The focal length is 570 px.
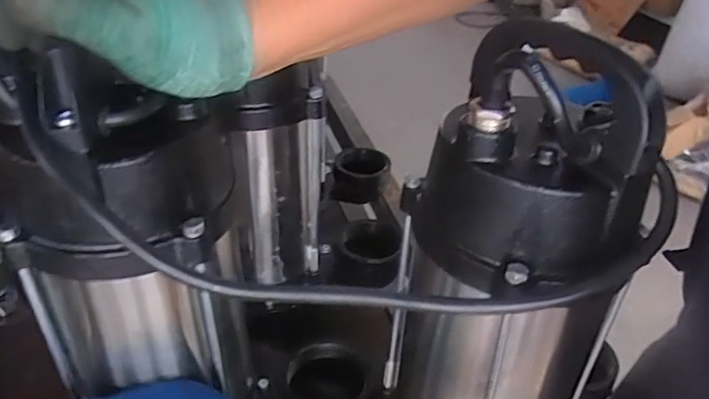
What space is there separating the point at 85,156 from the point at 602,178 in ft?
0.771

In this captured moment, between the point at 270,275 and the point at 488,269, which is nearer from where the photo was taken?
the point at 488,269

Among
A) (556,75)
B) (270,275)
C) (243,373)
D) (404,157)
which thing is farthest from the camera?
(404,157)

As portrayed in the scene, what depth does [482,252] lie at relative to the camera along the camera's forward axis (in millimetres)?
288

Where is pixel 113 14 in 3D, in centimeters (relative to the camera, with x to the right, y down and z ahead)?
(-10.5, -8.0, 24.7)

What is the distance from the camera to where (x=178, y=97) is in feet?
0.971

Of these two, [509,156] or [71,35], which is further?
[509,156]

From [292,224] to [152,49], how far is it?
0.269 meters

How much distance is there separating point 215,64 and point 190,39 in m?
0.020

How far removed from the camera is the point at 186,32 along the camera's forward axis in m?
0.272

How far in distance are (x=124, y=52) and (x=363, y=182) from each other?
496 millimetres

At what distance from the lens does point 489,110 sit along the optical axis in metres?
0.269

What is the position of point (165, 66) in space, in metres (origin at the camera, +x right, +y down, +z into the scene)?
(-0.090, -0.063, 0.271)

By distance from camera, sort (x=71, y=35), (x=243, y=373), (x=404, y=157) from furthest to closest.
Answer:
1. (x=404, y=157)
2. (x=243, y=373)
3. (x=71, y=35)

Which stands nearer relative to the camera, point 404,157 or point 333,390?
point 333,390

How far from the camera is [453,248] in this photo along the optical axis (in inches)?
11.74

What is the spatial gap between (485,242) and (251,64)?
0.157 meters

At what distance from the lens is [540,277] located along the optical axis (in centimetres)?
27.9

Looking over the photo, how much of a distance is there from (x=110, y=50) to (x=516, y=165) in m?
0.195

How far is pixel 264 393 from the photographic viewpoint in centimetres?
46.2

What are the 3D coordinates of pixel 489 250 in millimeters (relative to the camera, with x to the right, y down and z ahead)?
(68, 26, 286)

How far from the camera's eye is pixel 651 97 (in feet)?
0.816

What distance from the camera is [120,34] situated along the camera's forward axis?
251mm
